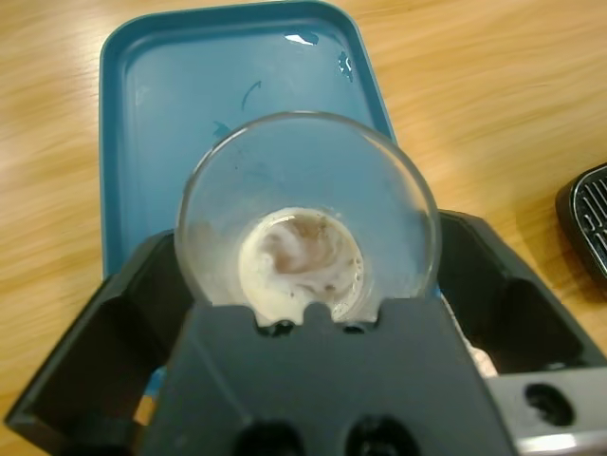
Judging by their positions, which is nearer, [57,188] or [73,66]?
[57,188]

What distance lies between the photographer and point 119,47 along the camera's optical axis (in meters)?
0.185

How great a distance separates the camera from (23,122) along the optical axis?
172 millimetres

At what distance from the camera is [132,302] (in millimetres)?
74

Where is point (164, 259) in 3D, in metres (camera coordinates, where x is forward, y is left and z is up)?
(0.090, 0.047, -0.004)

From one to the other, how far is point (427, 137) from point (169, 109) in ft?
0.560

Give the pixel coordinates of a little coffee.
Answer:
[301,263]

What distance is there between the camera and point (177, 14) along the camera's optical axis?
0.189 metres

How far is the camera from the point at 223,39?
0.199 metres

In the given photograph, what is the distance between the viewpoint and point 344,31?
0.202 m

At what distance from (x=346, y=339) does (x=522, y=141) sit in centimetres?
22.2

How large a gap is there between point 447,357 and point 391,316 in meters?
0.012

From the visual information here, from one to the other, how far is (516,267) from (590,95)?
25.1 centimetres

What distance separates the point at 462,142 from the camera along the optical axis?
0.192 m

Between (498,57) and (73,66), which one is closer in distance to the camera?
(73,66)

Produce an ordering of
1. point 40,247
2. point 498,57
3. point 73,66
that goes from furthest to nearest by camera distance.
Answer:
point 498,57, point 73,66, point 40,247

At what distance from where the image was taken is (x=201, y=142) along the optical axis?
176 mm

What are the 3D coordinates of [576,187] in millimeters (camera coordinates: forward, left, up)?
(159, -153, 34)
